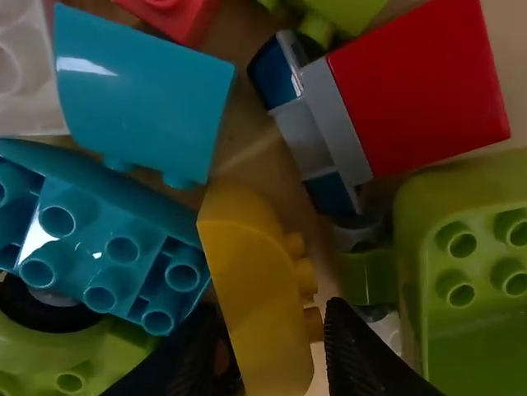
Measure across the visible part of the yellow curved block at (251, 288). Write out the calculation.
Real size ≈ 2.5 cm
Edges: (218, 299), (313, 271)
Apparent size = √((313 - 218)² + (299 - 271)²) = 99 px
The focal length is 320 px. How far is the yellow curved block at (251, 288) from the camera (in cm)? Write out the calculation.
Distance from the camera = focal length × real size / apparent size = 320 × 2.5 / 99 = 8.1 cm
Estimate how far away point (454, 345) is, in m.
0.095
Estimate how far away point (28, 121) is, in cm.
7.8
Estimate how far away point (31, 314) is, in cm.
8.3
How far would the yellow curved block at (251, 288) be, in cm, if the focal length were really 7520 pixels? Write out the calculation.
Distance from the camera = focal length × real size / apparent size = 7520 × 2.5 / 99 = 189.9 cm
